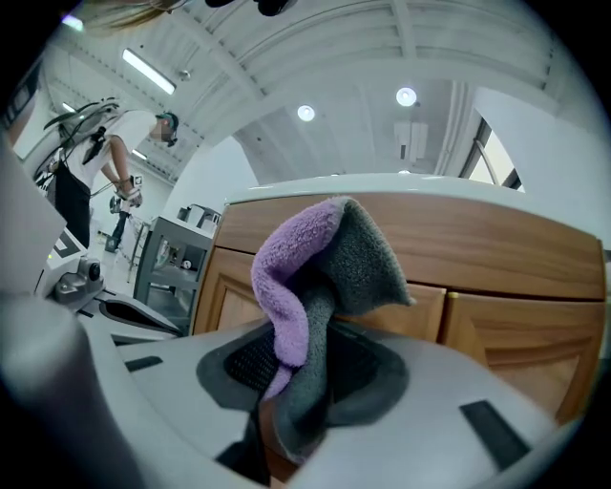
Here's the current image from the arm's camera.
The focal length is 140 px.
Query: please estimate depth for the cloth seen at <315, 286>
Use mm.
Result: 96
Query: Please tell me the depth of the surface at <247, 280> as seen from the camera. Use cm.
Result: 15.0
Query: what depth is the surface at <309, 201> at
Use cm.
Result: 14.0
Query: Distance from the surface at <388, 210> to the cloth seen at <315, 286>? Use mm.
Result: 81
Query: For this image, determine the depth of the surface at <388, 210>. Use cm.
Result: 10.3
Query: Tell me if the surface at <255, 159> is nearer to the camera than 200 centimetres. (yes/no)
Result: No.
